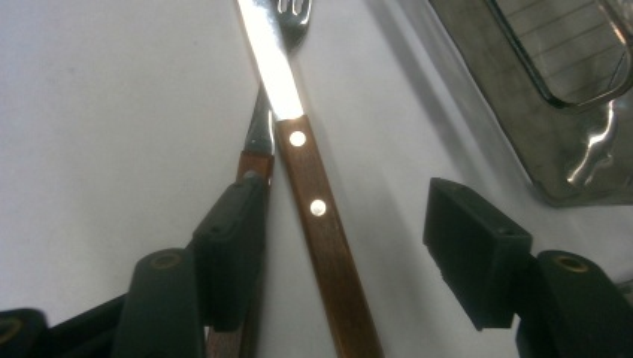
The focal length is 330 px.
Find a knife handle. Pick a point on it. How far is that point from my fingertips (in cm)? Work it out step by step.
Where the fingertips would meet: at (341, 198), depth ≈ 11.2 cm
Knife handle: at (353, 328), depth ≈ 11.5 cm
Ahead = object depth − fingertip depth = 11.5 − 11.2 = 0.3 cm
Right of the fingertips ≈ 0.4 cm
Down from the fingertips ≈ 4.7 cm
Distance = √(ahead² + right² + down²) = √(0.3² + 0.4² + 4.7²) = 4.7 cm
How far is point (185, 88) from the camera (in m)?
0.14
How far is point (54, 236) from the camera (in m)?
0.14
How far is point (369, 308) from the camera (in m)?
0.13
